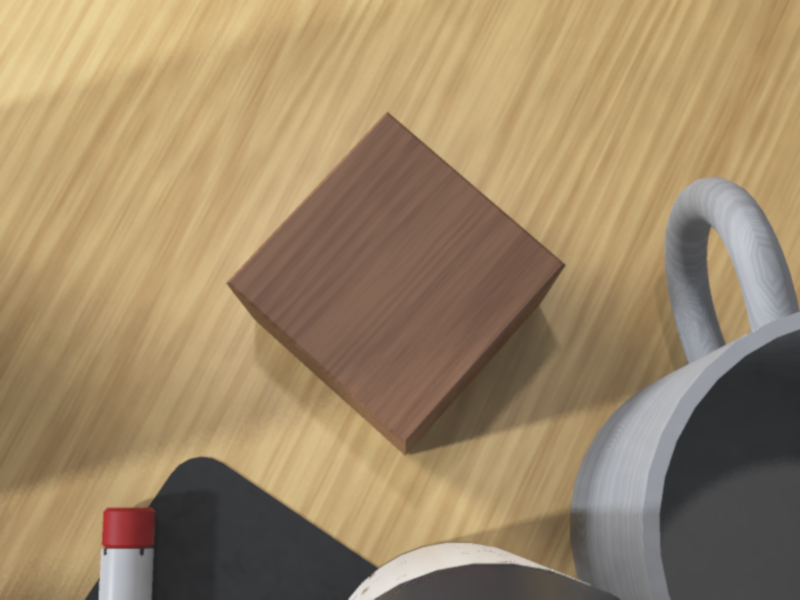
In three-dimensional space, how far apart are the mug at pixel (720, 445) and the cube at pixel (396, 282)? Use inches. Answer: 4.0 inches
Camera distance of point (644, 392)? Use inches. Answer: 11.2 inches
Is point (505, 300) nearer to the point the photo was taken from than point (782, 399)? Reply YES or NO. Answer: YES
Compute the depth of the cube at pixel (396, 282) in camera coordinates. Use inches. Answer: 10.3 inches
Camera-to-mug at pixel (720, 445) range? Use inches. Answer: 11.9 inches
